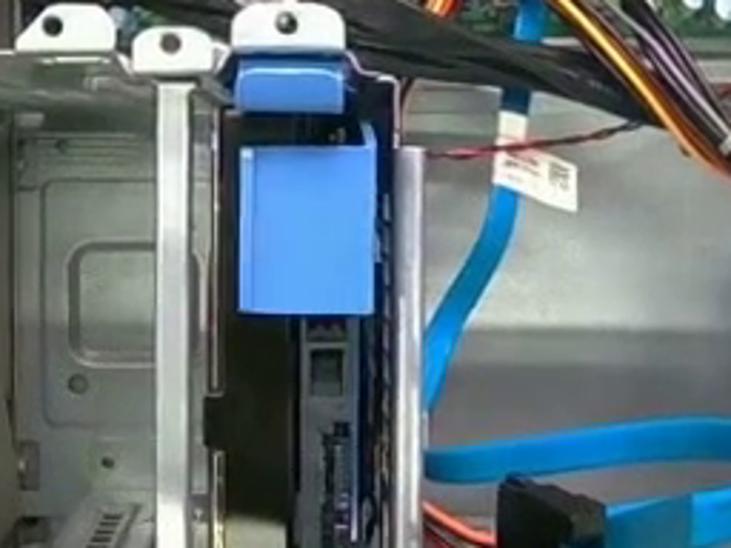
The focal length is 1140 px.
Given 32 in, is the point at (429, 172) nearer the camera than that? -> yes
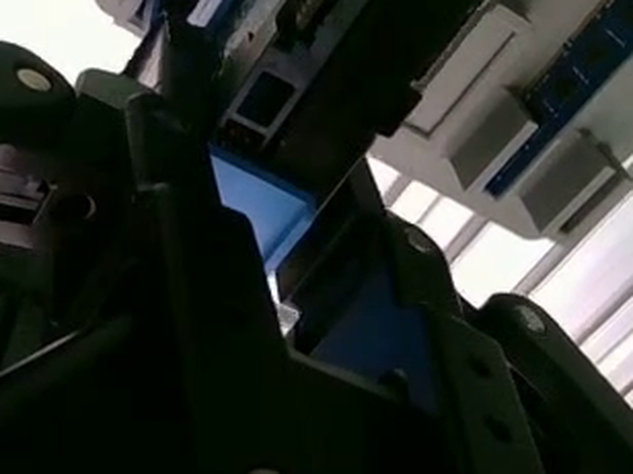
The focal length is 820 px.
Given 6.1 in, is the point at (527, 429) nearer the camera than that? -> yes
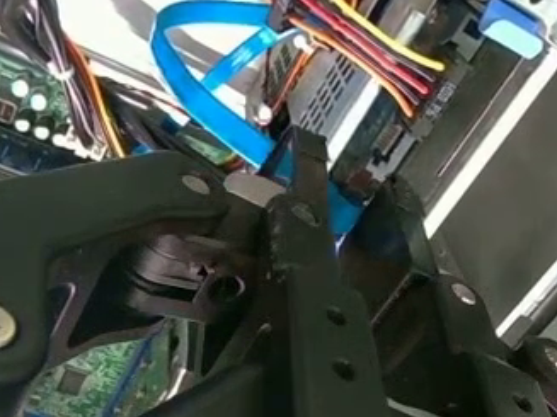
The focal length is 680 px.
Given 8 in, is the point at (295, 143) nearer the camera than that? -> yes
